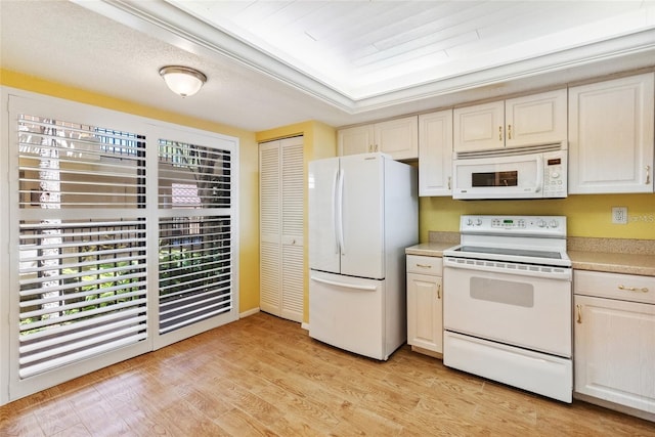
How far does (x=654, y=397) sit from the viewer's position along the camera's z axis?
185cm

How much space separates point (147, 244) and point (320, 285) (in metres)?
1.64

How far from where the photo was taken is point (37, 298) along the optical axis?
2.24m

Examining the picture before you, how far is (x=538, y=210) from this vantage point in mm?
2641

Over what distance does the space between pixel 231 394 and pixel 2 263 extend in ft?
5.85

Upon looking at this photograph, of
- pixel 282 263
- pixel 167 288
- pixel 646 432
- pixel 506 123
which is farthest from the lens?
pixel 282 263

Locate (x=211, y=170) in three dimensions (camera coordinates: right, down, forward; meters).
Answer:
(-1.26, -0.52, 3.35)

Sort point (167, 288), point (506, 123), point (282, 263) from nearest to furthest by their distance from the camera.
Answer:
point (506, 123)
point (167, 288)
point (282, 263)

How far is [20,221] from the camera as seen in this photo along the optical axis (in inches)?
84.8

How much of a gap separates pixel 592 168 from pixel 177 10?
2.85 meters

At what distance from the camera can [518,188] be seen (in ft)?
7.95

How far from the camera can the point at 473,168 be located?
262 centimetres

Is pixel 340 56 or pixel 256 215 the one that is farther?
pixel 256 215

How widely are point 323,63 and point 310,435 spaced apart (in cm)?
266

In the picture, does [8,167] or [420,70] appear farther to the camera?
[420,70]

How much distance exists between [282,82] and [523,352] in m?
2.58

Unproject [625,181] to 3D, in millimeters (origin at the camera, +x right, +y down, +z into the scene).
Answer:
(2053, -254, 2129)

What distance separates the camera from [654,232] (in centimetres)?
225

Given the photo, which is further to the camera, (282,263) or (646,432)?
(282,263)

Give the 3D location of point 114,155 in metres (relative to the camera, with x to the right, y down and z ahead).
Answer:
(-1.80, -0.53, 2.60)

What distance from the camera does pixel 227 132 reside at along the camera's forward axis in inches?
139

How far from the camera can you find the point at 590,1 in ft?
5.88

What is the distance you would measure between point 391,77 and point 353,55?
0.55 m
